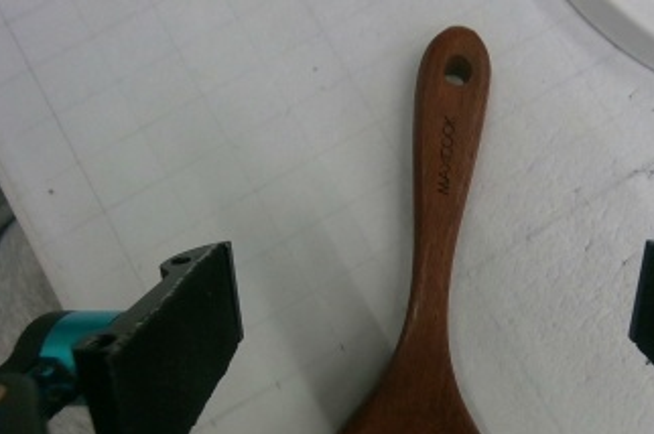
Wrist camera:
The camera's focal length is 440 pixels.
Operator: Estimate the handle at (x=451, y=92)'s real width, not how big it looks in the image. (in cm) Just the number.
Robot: 1.8
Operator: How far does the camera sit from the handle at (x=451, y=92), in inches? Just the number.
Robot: 5.5
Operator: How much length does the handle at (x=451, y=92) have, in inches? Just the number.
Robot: 3.6
